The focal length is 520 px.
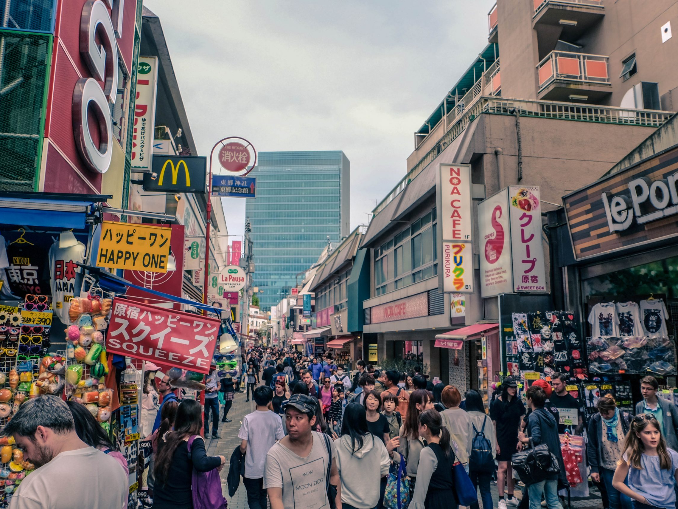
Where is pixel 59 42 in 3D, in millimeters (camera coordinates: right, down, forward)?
(-4131, -3132, 7567)

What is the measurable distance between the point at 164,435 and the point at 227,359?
8346 mm

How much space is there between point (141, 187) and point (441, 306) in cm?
983

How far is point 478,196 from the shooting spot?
47.9 feet

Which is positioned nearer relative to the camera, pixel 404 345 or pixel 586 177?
pixel 586 177

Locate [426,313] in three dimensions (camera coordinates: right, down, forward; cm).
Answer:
(303, 207, 1798)

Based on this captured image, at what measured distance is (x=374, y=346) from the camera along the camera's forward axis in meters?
29.3

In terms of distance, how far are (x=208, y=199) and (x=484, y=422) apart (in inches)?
462

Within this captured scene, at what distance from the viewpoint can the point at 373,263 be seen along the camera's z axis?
26.9 meters

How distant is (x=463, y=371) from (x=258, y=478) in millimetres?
12735

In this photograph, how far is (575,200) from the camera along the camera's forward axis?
10.8 m

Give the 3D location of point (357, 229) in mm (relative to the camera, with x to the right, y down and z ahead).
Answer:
(1140, -1527, 31159)

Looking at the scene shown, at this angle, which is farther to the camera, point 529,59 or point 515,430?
point 529,59

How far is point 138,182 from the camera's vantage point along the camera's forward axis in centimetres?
1255

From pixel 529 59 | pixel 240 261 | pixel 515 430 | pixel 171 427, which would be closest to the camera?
pixel 171 427

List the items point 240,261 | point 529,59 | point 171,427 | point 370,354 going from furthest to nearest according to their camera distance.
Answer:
point 240,261
point 370,354
point 529,59
point 171,427

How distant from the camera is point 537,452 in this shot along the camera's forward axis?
6184 mm

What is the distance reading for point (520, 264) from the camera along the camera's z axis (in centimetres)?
1214

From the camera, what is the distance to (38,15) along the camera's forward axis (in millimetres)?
7528

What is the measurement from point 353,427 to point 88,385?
9.76 ft

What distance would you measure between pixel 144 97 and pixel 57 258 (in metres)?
8.72

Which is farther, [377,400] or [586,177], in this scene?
[586,177]

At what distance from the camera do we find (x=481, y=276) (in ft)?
46.5
